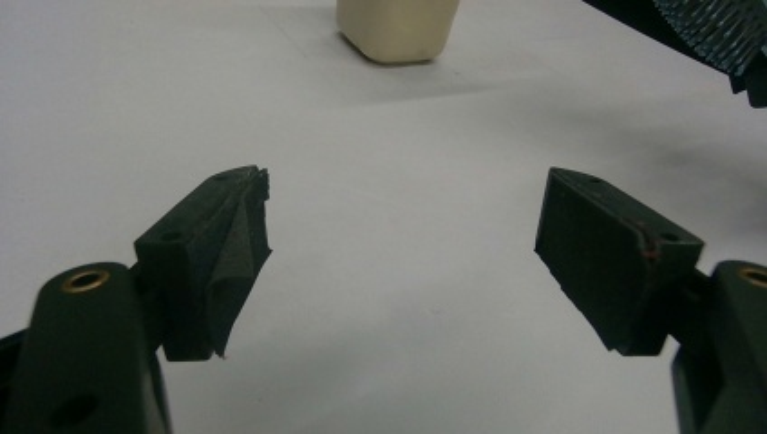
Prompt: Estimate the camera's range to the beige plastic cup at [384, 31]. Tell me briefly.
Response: Somewhere near 30.0 centimeters.

